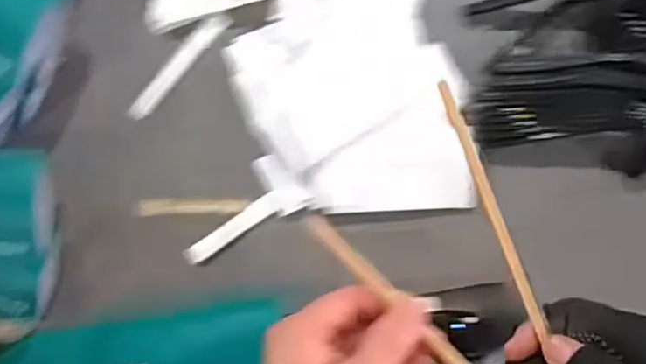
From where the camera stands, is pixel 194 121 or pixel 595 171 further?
pixel 194 121

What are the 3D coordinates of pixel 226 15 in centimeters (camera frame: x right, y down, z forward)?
(-6.9, -11.7, 50.0)

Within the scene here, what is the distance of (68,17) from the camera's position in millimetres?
495

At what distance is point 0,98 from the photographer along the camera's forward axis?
478 mm

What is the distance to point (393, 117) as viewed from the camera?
1.546ft

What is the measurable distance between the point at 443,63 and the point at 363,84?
57mm

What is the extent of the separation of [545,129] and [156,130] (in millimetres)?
271

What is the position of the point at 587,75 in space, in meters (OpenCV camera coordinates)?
(0.168, -0.066, 0.449)

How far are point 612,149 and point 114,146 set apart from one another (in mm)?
342

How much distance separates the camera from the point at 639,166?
0.46 m

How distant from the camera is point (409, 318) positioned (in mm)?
331

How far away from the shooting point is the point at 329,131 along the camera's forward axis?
1.529 feet

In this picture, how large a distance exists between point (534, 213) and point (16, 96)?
14.47 inches

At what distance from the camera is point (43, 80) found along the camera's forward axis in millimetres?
494

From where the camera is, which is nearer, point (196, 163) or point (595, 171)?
point (595, 171)

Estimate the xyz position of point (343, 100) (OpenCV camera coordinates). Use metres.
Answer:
(0.013, -0.053, 0.468)

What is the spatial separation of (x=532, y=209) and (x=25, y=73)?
0.36m

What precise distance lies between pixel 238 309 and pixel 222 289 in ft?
0.06

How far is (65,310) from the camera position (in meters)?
0.49

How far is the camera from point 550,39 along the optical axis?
47.6 cm
